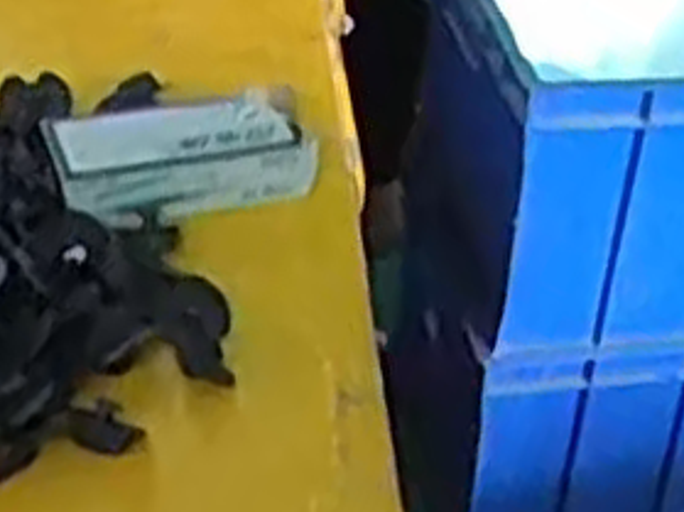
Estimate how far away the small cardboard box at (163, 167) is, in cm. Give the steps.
Endpoints: (58, 180), (318, 143)
Actual size ≈ 11.9 cm
Size in the image = √((318 - 58)² + (180 - 143)²) = 263 px
Focal length ≈ 1570 px
Distance = focal length × actual size / size in the image = 1570 × 11.9 / 263 = 71.0 cm
